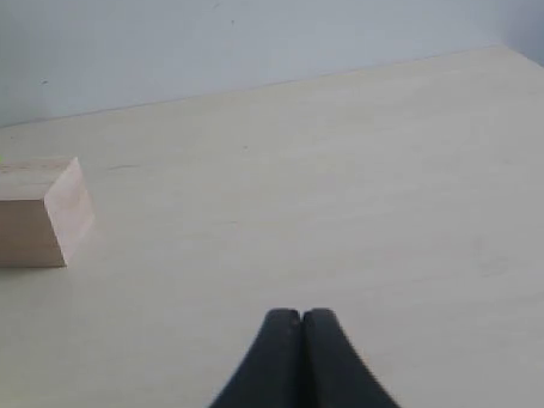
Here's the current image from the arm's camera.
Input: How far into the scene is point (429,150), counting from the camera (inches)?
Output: I'd say 20.8 inches.
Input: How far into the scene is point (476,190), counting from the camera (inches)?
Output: I'd say 18.4 inches.
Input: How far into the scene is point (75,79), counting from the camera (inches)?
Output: I'd say 25.7 inches.
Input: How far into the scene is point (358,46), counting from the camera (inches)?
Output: I'd say 27.1 inches.
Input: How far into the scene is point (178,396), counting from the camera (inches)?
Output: I'd say 13.3 inches.
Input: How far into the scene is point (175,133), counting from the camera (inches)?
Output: I'd say 24.2 inches.
